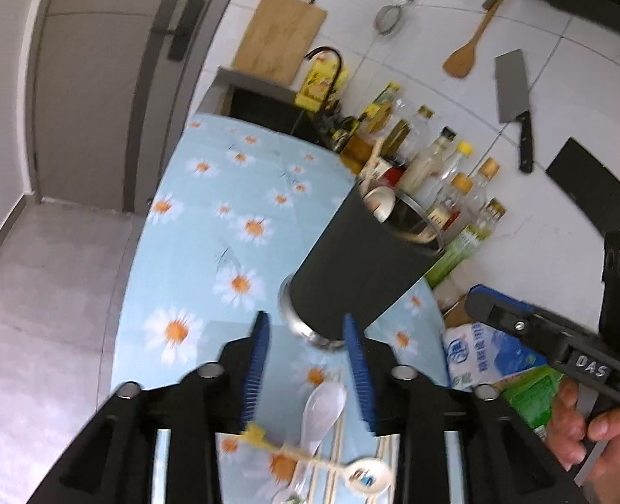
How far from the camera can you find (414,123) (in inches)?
21.99

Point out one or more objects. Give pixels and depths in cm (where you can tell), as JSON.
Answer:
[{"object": "black cylindrical holder", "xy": [362, 273], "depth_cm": 23.7}, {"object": "cartoon-print spoon", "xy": [365, 482], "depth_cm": 20.0}, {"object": "white bear-print spoon", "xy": [380, 203], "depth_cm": 28.9}, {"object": "green bag", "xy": [530, 396]}, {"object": "plain white spoon", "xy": [324, 405], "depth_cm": 23.8}, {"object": "daisy tablecloth", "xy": [218, 219], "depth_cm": 36.9}]

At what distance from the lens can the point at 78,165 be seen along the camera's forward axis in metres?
1.01

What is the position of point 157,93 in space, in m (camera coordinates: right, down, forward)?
(-0.640, -0.664, 0.906)

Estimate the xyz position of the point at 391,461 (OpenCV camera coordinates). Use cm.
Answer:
(8.7, 22.4, 22.7)

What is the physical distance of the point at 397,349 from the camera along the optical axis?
350 mm

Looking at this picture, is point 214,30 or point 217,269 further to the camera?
point 214,30

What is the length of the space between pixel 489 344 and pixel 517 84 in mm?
495

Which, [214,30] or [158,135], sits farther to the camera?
[158,135]

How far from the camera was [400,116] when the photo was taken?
620 mm

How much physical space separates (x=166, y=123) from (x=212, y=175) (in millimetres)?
865

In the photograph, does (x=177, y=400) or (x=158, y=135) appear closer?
(x=177, y=400)

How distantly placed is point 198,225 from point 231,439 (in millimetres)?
258

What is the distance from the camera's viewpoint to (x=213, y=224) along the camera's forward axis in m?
0.36

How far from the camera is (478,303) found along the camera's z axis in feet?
0.49

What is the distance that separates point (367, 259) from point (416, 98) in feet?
2.19

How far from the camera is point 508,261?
398 mm

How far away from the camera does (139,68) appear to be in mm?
797
